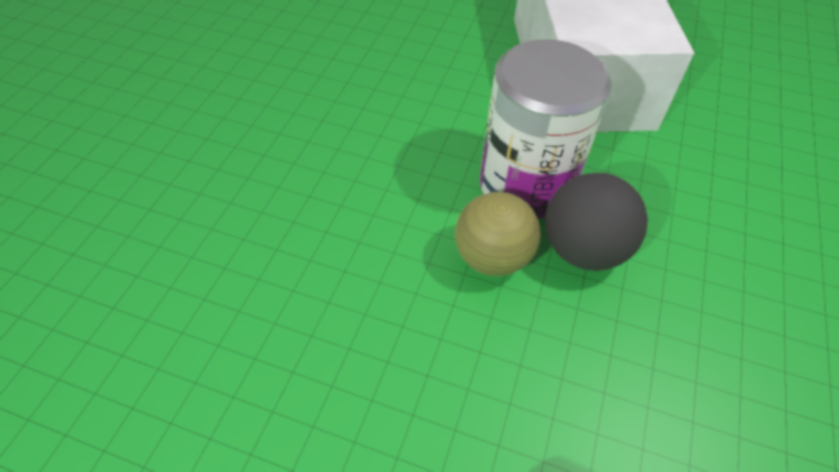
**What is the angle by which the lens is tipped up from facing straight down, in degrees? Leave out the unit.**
36

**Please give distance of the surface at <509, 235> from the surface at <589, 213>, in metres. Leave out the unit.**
0.052

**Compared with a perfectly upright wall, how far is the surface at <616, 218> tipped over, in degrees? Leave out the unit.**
56

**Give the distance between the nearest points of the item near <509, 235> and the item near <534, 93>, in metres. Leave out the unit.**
0.011

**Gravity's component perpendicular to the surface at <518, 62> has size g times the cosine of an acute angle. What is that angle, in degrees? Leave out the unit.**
0

